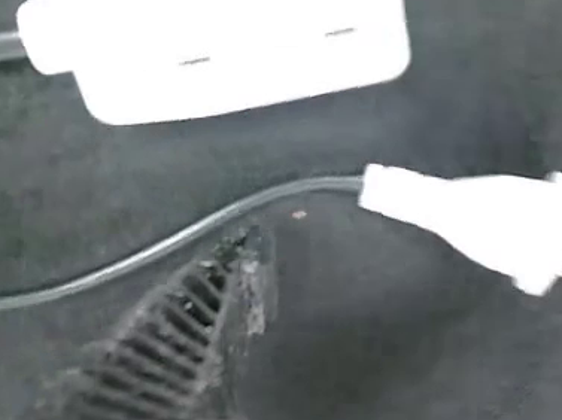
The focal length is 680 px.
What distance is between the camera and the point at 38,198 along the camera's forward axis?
13.1cm

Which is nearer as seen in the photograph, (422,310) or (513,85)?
(513,85)

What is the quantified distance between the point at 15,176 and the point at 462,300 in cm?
9.7

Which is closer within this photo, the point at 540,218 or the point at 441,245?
the point at 540,218

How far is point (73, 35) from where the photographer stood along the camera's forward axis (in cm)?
10.3

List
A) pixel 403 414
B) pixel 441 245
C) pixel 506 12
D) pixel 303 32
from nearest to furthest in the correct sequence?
1. pixel 303 32
2. pixel 506 12
3. pixel 441 245
4. pixel 403 414

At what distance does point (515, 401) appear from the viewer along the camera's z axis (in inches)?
6.65

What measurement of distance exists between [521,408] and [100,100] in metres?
0.13

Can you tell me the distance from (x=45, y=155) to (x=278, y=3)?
5.4 centimetres

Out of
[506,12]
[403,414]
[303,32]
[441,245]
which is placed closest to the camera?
[303,32]

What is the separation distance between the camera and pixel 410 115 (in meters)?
0.13

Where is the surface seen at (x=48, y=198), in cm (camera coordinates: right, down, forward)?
(-4.4, -0.2, 13.1)

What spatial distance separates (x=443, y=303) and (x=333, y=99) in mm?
56

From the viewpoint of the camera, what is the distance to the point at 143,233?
13.7 centimetres

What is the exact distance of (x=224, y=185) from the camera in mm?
134

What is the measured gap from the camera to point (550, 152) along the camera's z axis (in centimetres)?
13.9

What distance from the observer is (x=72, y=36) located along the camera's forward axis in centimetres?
10.3

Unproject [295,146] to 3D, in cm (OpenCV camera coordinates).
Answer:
(0.3, -1.2, 13.2)

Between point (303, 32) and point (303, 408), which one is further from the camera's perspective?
point (303, 408)

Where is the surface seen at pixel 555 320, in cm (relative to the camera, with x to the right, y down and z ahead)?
(6.5, 2.6, 15.9)

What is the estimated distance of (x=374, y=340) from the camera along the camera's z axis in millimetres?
155

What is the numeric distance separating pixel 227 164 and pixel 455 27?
0.05 meters

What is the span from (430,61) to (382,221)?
0.115ft
